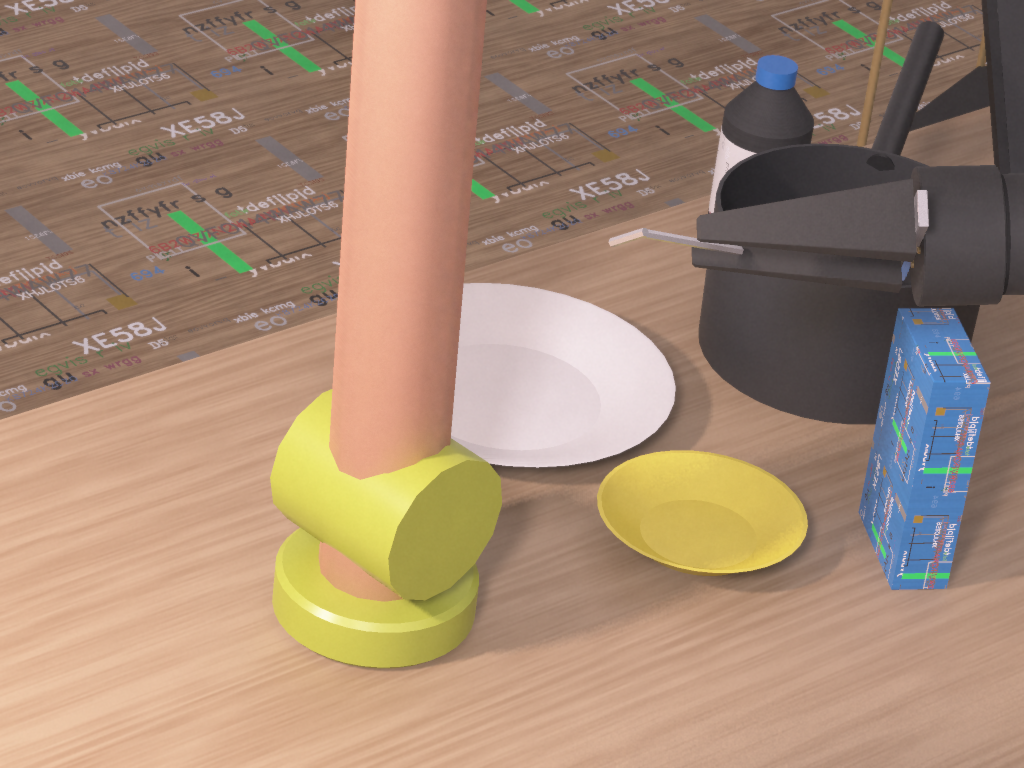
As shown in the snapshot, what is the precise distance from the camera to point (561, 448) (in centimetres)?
250.2

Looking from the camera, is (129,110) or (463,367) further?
(129,110)

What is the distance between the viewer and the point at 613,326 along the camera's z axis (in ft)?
8.574

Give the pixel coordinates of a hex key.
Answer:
[674,239]

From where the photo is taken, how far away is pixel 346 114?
4.530 metres

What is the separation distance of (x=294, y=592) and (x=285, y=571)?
0.068ft

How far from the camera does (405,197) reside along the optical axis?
2.118 m

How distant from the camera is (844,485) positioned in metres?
2.513

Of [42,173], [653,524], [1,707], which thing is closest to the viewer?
[1,707]

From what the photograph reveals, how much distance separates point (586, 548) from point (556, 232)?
76.70 inches

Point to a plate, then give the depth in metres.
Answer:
[553, 379], 2.578 metres

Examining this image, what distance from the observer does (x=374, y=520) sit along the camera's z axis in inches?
87.68

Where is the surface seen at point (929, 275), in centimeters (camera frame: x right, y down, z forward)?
(23.9, -6.2, 209.9)

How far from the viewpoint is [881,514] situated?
7.988ft

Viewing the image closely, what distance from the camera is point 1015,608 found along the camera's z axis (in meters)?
2.413

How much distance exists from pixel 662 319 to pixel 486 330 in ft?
0.456

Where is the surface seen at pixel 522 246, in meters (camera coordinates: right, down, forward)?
(0.012, -0.161, 4.308)

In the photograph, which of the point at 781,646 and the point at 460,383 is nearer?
the point at 781,646

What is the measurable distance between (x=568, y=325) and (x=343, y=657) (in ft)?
1.406
